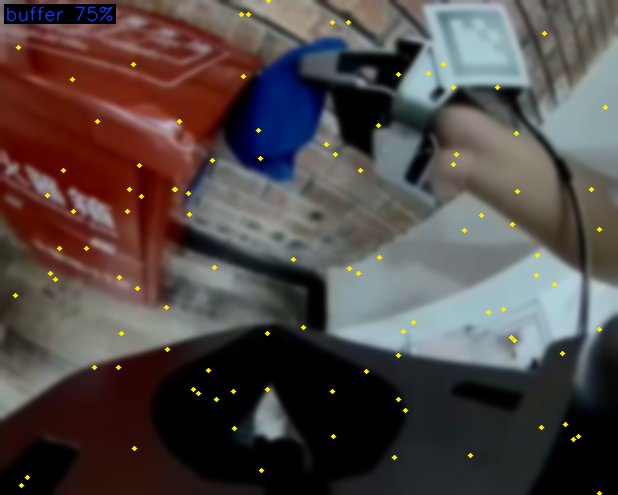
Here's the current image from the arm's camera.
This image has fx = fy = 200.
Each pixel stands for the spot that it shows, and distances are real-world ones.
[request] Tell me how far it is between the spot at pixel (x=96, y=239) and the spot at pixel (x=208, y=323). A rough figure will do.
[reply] Around 41 cm.
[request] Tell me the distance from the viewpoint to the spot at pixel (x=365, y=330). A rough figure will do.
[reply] Around 59 cm.
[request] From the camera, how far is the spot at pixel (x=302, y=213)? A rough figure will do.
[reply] Around 47 cm.
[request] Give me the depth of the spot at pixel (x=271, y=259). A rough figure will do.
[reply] Around 63 cm.
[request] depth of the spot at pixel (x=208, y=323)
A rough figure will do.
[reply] Around 51 cm.
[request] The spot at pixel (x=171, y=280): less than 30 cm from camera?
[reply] No.
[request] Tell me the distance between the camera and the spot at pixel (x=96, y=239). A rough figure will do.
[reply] Around 17 cm.
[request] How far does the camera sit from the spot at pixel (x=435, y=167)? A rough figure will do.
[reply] Around 15 cm.
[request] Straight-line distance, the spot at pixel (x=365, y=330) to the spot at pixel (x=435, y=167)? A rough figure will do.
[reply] Around 54 cm.
